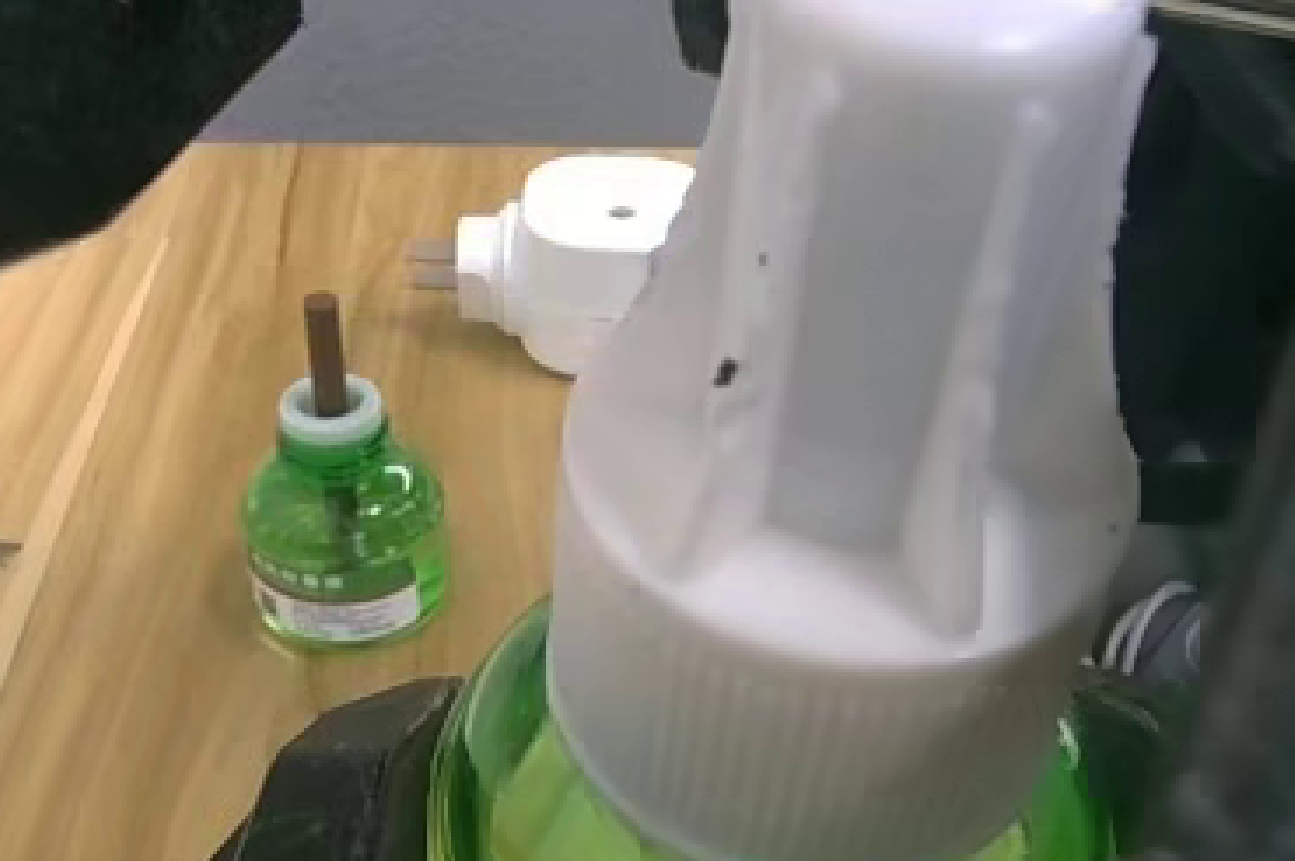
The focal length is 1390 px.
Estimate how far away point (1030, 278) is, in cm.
5.1
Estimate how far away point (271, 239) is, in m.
0.429
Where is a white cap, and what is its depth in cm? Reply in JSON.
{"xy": [796, 740], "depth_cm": 5.8}
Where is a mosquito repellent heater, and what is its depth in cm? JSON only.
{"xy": [586, 250], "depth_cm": 36.3}
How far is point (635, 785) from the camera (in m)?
0.064
